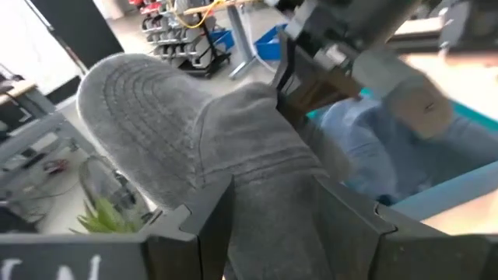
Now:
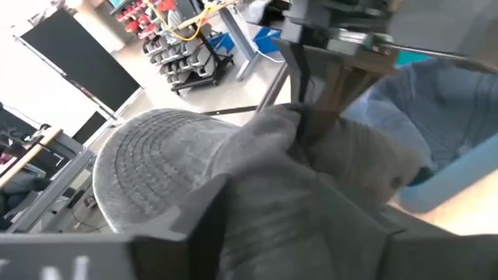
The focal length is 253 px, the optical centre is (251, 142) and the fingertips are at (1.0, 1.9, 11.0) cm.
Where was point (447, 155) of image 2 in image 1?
[408, 189]
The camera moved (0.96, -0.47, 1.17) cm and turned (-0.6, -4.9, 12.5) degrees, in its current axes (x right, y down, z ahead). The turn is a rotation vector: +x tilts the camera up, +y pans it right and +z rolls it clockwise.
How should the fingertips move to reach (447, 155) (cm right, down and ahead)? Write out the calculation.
Match in image 1: (408, 189)
Lens distortion: small
Without the rotation = (408, 189) rotated by (0.6, 4.9, -12.5) degrees = (446, 149)
Parallax in y = 149 - 155 = -6 px, too small to triangulate
Depth by eye: about 26.1 cm
Right of the camera: about 20.6 cm
Down from the camera: about 1.3 cm
From the fingertips = (right, down, depth) - fingertips = (20.6, 1.3, 26.1) - (1.0, 1.9, 11.0) = (19.6, -0.6, 15.1) cm
Would closing now pinch that exact spot? no
